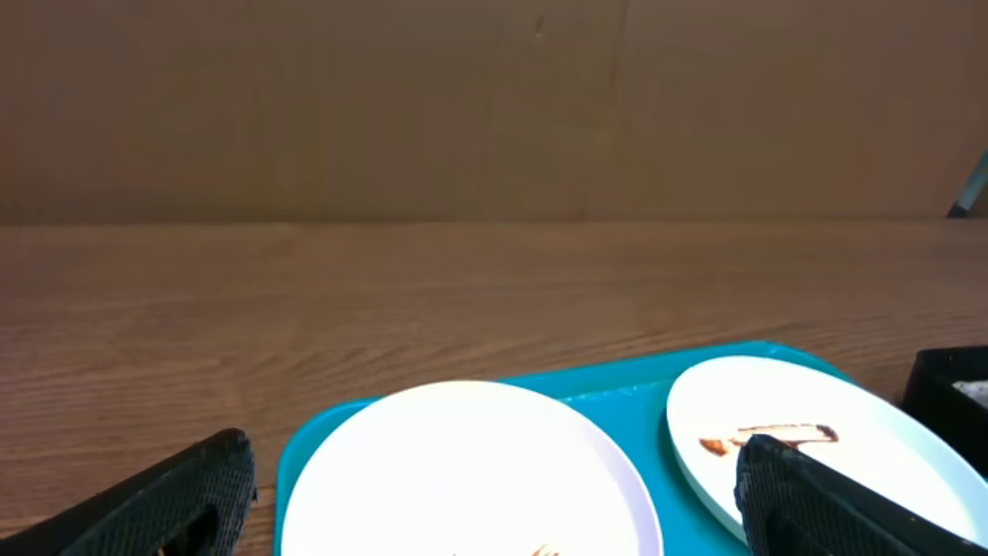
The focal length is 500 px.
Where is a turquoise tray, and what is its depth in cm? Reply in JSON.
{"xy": [615, 391], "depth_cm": 37.1}
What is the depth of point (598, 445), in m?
0.298
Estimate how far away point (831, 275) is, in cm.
59.5
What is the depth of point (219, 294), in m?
0.440
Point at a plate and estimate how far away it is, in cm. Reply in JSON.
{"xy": [468, 470], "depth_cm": 29.4}
